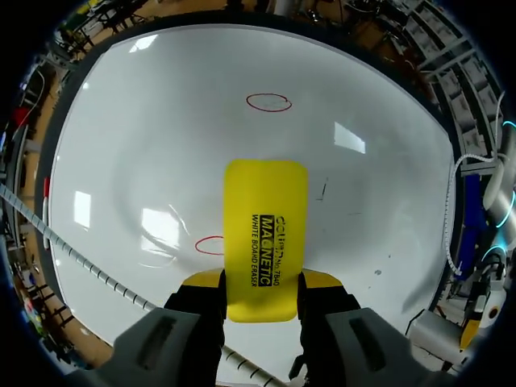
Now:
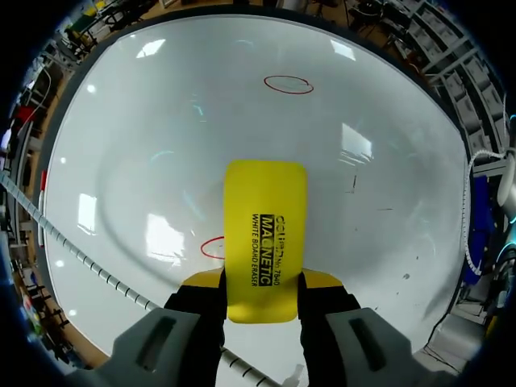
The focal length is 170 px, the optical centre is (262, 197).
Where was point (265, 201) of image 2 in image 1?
moved
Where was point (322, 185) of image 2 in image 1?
hidden
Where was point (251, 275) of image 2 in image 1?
moved
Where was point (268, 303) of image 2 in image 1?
moved
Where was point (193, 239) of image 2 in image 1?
[187, 237]
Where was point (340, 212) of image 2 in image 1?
[318, 213]
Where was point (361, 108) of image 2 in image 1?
[345, 114]
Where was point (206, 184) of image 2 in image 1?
[197, 188]
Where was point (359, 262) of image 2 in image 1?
[337, 259]
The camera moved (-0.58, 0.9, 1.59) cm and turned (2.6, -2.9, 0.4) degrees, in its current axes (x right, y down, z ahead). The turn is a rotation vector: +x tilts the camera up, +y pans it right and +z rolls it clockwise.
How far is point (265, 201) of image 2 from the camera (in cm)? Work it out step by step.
Match in image 1: it moved, so can't triangulate
Estimated depth ≈ 8.9 cm
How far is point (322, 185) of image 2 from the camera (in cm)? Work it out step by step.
Match in image 1: hidden, so can't triangulate
Estimated depth ≈ 13.1 cm
